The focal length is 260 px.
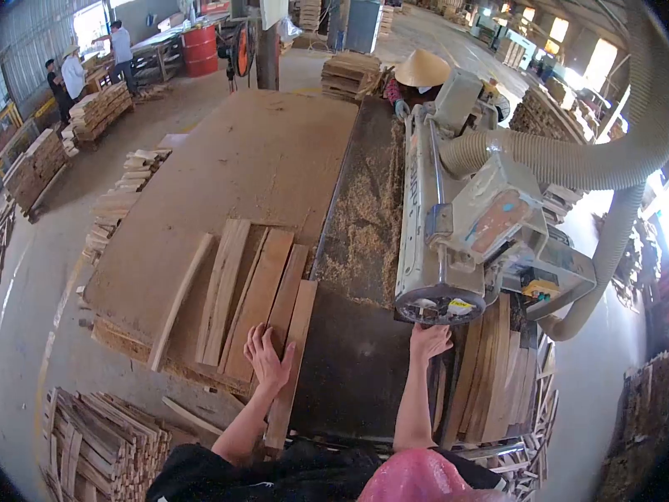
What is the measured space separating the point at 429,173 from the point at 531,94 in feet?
6.079

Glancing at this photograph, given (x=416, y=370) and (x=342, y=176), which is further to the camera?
(x=342, y=176)

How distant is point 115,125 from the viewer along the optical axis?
185.1cm

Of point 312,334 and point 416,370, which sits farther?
point 312,334

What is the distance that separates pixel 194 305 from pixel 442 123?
1083 millimetres

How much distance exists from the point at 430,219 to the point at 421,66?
1.178 m

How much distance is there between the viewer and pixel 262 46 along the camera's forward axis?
49.26 inches

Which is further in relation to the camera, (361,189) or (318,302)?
(361,189)

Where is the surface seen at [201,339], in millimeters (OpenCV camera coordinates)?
(-363, 249, 611)

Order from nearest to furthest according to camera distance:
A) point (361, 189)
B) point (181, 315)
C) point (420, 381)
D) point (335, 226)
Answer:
point (420, 381), point (181, 315), point (335, 226), point (361, 189)

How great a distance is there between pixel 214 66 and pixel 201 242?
3.616 meters

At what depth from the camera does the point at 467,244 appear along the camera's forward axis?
0.559m

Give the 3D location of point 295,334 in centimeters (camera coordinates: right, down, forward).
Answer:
(-9.9, 21.8, 64.3)

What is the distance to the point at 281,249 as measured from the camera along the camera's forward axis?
0.779 m

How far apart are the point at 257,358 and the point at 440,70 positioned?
5.539 ft

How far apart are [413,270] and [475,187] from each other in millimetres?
249

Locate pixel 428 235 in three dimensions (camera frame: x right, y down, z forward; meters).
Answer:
(0.233, -0.036, 0.603)

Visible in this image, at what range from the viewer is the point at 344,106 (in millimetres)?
1302

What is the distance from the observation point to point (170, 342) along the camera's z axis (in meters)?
0.594

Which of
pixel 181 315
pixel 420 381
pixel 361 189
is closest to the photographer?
pixel 420 381

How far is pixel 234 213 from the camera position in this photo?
33.18 inches

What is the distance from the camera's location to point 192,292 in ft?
2.206

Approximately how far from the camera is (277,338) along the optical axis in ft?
2.071
